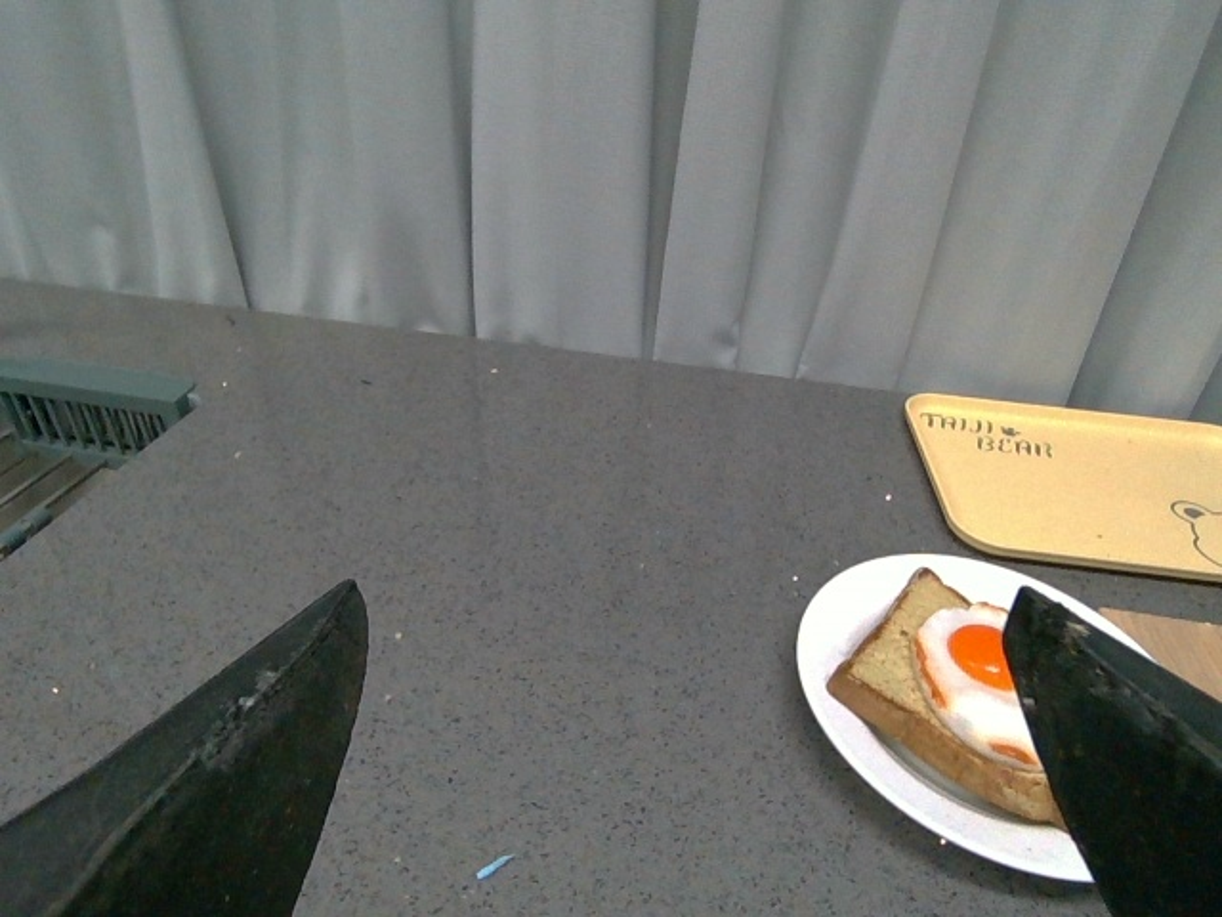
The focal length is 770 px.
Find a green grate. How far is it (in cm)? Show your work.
Pixel: (77, 409)
Endpoints: (89, 462), (100, 367)
Apparent size = √((100 - 89)² + (462 - 367)²) = 96 px
True size ≈ 8.6 cm
Distance = focal length × true size / apparent size = 770 × 8.6 / 96 = 69.0 cm
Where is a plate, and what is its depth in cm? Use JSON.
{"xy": [841, 619], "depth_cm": 43.7}
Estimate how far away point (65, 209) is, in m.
0.79
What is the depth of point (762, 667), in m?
0.43
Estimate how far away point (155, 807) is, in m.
0.06
